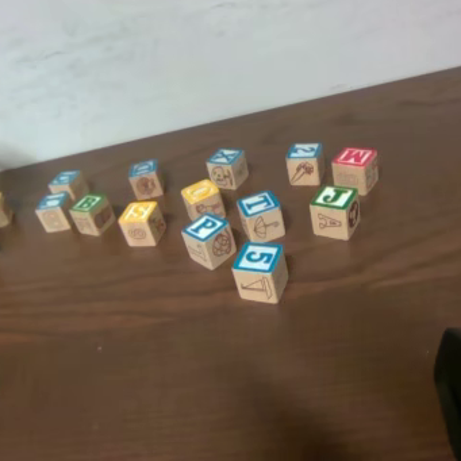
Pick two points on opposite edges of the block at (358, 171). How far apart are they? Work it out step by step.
Actual size ≈ 3.8 cm
Edge pixels: (333, 171), (377, 171)
Size in pixels = 377 − 333 = 44 px
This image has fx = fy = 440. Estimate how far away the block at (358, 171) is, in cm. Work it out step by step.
Distance from the camera = focal length × actual size ÷ size in pixels = 440 × 3.8 ÷ 44 = 38.0 cm
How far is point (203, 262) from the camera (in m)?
0.36
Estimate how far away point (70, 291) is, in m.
0.38
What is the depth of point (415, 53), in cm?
55.5
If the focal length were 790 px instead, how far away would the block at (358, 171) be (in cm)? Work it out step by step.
Distance from the camera = focal length × actual size ÷ size in pixels = 790 × 3.8 ÷ 44 = 68.2 cm
